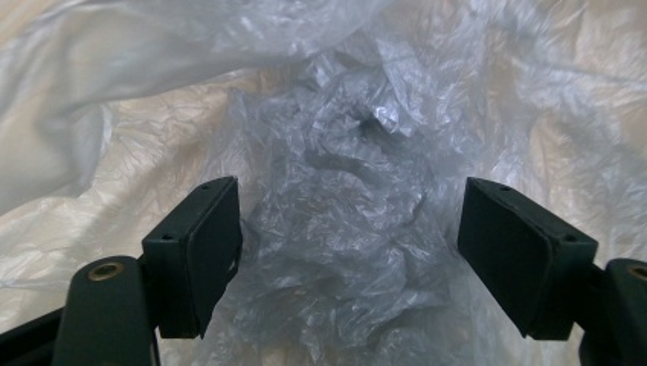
A string stretched from the surface at (481, 296) to the surface at (345, 240) would measure 48 millimeters.
The surface at (510, 80) is at a depth of 144 millimeters.
The distance from the camera to the surface at (205, 250) is 74 millimeters.
